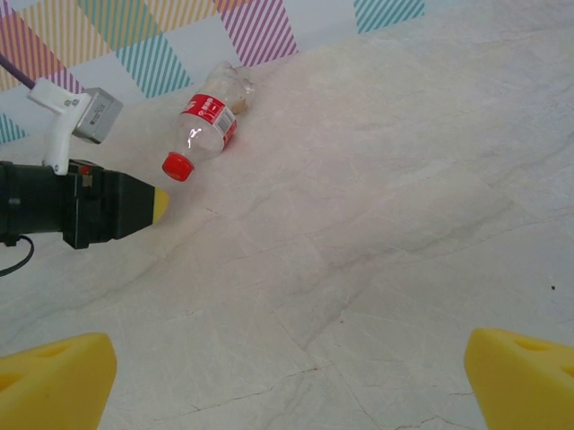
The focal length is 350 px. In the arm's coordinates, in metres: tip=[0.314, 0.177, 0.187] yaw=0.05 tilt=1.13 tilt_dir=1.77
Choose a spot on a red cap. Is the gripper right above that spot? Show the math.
Red cap: at (178, 167)
Spot straight below the gripper: (371, 425)
Error right in the picture ≈ -0.163 m
Error up in the picture ≈ 0.244 m
Picture right, in the arm's axes = (cos(yaw), sin(yaw)) = (cos(0.05), sin(0.05)) = (0.999, 0.050)
Picture up, in the arm's axes = (-sin(yaw), cos(yaw)) = (-0.050, 0.999)
Move = error right * picture right + error up * picture up = -0.163 * (0.999, 0.050) + 0.244 * (-0.050, 0.999) = (-0.175, 0.236) m
Goal = tip + move = (0.314, 0.177) + (-0.175, 0.236) = (0.139, 0.413) m
Distance to move = sqrt((-0.175)^2 + 0.236^2) = 0.294 m
Lined up (within 0.02 m)? 0.294 >= 0.02, so no
